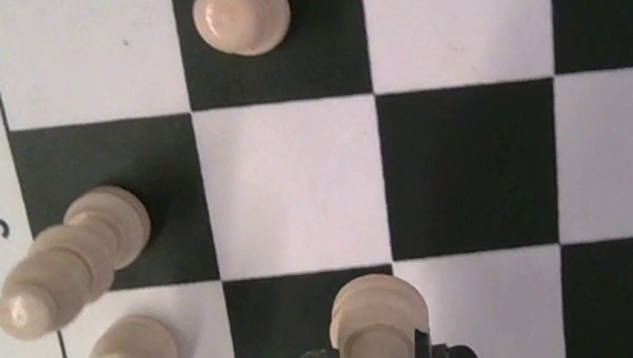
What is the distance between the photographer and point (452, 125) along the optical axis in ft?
0.44

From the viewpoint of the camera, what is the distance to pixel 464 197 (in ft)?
0.45

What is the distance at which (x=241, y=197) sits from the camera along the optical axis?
14.0 cm

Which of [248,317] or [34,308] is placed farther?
[248,317]

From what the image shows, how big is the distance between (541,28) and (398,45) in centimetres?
2.9

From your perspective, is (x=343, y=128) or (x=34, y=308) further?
(x=343, y=128)

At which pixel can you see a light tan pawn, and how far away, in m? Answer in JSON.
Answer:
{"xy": [378, 354], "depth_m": 0.092}

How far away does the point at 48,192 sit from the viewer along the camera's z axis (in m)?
0.14

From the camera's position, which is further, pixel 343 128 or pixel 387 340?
pixel 343 128

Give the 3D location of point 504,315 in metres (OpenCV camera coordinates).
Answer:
(0.042, 0.031, 0.146)

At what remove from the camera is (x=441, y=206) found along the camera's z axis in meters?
0.14

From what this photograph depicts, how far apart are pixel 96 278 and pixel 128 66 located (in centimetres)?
4.2

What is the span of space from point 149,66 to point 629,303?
4.54 inches

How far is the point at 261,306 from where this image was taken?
0.482 feet

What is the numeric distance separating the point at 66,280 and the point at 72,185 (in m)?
0.04

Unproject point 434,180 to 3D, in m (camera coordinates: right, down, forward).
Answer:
(0.025, 0.000, 0.137)

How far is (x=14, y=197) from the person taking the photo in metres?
0.14

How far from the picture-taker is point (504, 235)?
140 mm
